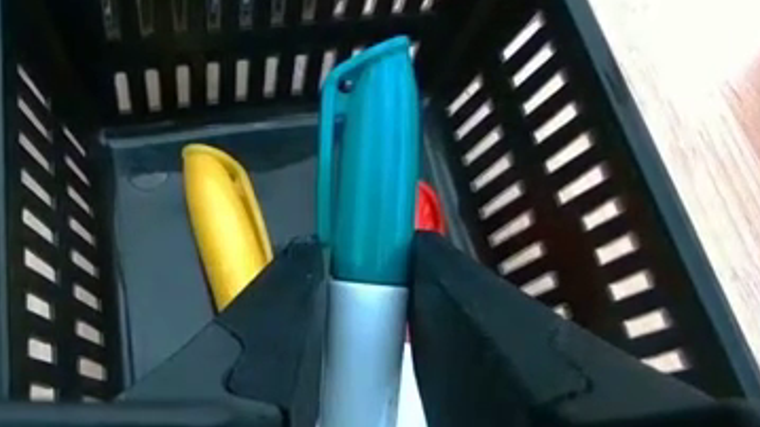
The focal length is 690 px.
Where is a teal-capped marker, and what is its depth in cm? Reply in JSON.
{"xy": [365, 216], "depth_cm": 9.9}
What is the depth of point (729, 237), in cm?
17.7
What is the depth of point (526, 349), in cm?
6.8
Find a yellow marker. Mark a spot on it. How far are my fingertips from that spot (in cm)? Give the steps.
Where the fingertips would meet: pixel (357, 259), depth ≈ 10.9 cm
Yellow marker: pixel (221, 229), depth ≈ 14.3 cm
Ahead = object depth − fingertip depth = 14.3 − 10.9 = 3.4 cm
Right of the fingertips ≈ -2.5 cm
Down from the fingertips ≈ 0.0 cm
Straight-line distance = √(ahead² + right² + down²) = √(3.4² + (-2.5)² + 0.0²) = 4.2 cm
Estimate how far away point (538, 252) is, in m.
0.142
